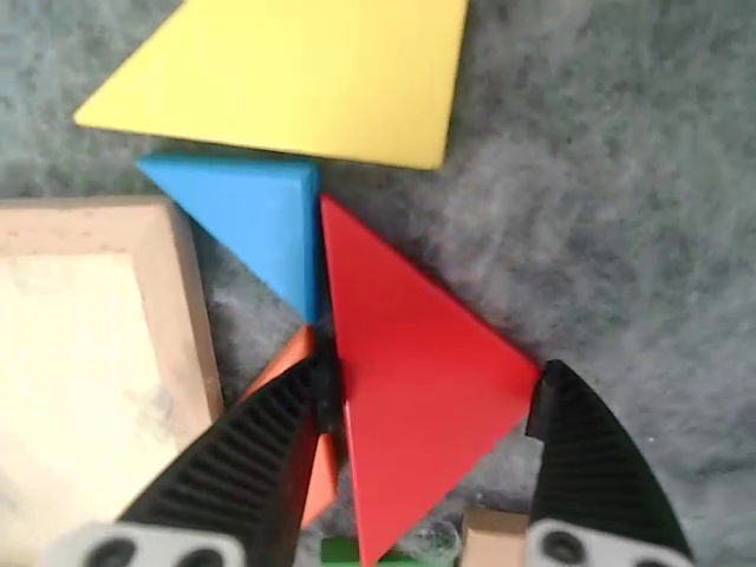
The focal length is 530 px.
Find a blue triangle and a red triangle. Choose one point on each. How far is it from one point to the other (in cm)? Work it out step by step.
Blue triangle: at (254, 213), depth ≈ 10.2 cm
Red triangle: at (408, 343), depth ≈ 10.9 cm
Offset across the image ≈ 3.9 cm
Depth offset = 10.9 − 10.2 = 0.7 cm
Distance = √(offset across the image² + depth offset²) = √(3.9² + 0.7²) = 4.0 cm
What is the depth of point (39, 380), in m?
0.127
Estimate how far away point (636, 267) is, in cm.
11.2
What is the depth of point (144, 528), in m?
0.073
